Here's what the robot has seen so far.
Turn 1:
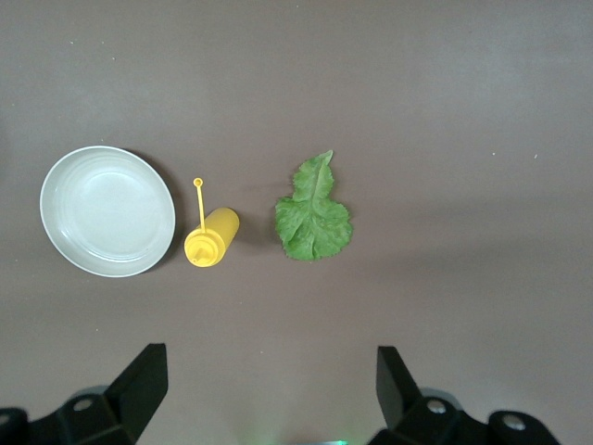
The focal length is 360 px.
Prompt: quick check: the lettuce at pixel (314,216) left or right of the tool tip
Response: Right.

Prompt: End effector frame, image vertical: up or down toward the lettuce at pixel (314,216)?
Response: Up.

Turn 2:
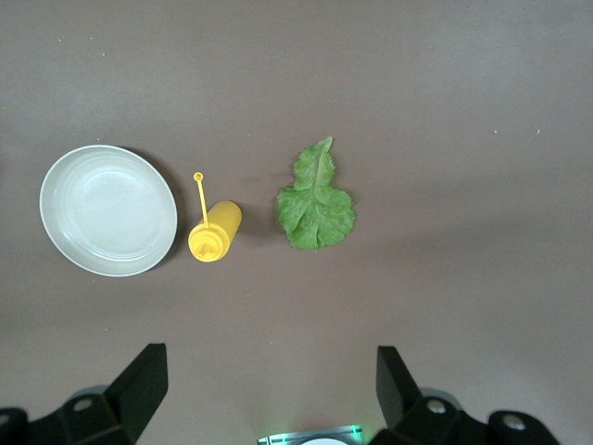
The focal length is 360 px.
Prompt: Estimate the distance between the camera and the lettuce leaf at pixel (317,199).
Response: 0.531 meters.

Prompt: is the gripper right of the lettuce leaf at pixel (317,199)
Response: Nope.

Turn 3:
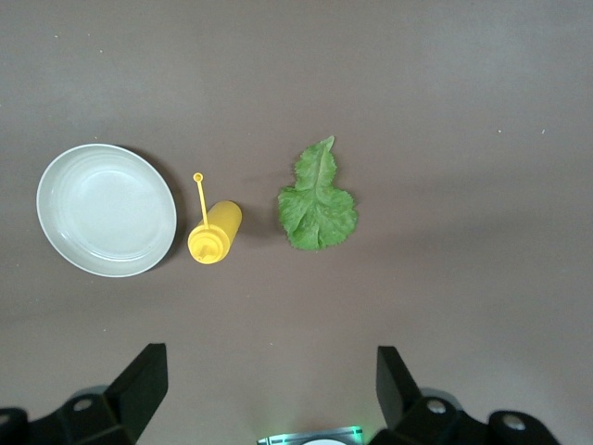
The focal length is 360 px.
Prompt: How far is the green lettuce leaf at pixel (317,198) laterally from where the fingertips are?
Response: 0.041 meters to the right.

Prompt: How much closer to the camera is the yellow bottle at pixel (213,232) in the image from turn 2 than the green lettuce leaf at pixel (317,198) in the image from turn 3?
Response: 0.115 meters.

